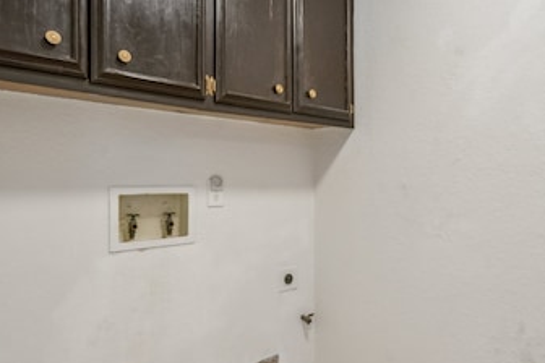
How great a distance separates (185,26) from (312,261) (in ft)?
4.33

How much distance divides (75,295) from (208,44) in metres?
1.01

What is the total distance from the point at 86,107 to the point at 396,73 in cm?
124

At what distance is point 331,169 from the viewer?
183cm

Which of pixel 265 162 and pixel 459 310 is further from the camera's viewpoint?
pixel 265 162

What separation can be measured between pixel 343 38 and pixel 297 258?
3.81ft

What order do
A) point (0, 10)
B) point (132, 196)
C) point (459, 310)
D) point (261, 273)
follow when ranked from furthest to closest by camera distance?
point (261, 273) > point (132, 196) > point (459, 310) > point (0, 10)

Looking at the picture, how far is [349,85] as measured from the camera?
1.66 m

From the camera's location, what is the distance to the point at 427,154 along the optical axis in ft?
4.44

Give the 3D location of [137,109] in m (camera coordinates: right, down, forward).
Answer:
(-0.49, -0.27, 1.43)

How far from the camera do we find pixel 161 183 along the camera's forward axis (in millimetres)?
1502

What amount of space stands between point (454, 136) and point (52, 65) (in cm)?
133

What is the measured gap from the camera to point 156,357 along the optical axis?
58.5 inches

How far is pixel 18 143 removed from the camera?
1276 millimetres

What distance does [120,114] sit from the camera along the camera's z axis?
4.63 ft

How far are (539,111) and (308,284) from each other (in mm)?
1392

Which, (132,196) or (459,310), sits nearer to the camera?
(459,310)

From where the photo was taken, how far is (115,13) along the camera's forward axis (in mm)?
1119

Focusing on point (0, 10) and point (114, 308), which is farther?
point (114, 308)

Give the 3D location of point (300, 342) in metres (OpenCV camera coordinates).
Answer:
(0.19, 0.90, 1.89)

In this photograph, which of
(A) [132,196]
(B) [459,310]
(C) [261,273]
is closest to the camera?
(B) [459,310]

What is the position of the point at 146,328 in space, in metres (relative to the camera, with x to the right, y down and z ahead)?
(-0.48, 0.60, 1.47)

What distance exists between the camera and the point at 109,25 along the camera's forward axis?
1109mm
